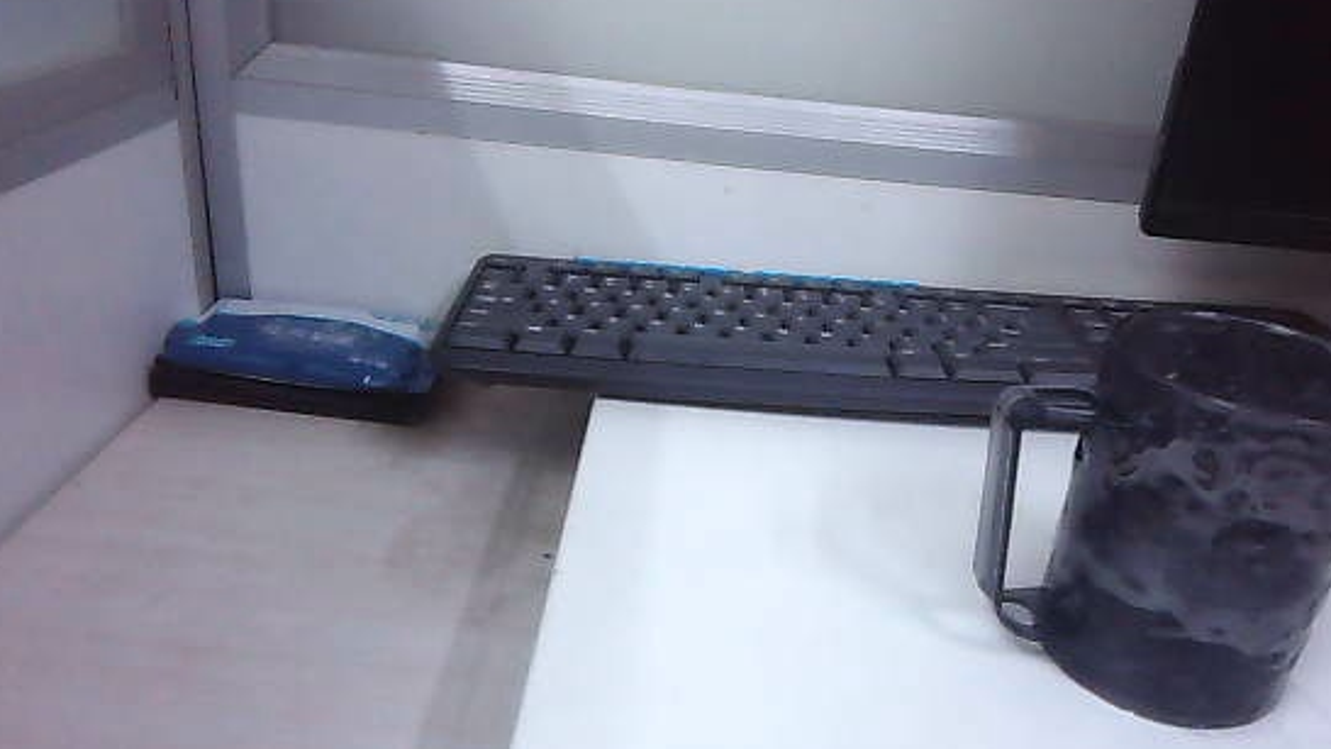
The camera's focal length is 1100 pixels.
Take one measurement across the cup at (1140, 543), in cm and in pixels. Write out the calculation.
True span: about 12.1 cm
Edges: (1078, 681), (1244, 317)
Apparent span = sqrt((1244 - 1078)^2 + (681 - 317)^2) = 400 px
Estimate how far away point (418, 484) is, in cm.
49.1
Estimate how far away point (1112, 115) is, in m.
0.572
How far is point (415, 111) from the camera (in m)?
0.543
